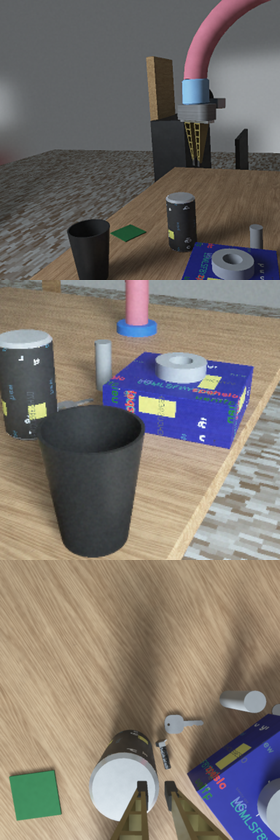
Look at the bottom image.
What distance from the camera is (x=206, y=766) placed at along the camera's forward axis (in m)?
0.296

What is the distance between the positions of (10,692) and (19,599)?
135 millimetres

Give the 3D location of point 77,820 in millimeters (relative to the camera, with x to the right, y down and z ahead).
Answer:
(-95, 184, 321)

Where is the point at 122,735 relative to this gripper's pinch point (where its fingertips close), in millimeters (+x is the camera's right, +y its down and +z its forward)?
(-32, -5, 155)

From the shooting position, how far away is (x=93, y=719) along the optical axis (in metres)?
0.314

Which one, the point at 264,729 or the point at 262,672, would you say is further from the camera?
the point at 262,672

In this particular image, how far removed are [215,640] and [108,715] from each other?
0.627 ft

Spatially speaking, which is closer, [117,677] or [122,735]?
[122,735]

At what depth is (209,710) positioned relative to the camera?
312mm

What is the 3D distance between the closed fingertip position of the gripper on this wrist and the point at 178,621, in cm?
25.1

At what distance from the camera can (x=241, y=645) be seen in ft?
1.009

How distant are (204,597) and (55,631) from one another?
221 millimetres

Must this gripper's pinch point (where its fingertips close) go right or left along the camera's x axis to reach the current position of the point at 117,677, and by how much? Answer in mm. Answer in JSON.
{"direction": "left", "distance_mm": 43}

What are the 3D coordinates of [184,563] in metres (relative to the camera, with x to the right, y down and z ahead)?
(0.064, -0.195, 0.303)

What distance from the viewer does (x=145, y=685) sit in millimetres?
311

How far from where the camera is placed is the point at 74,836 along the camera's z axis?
1.059 ft

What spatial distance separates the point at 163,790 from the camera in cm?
31.8

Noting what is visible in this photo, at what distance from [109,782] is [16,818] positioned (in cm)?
22.7

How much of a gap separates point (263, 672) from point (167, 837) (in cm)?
28.7

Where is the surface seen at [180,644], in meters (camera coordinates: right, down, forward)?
(0.059, -0.081, 0.308)

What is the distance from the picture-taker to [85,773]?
12.52 inches

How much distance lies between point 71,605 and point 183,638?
0.558ft

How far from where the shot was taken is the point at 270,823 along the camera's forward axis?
0.243 m
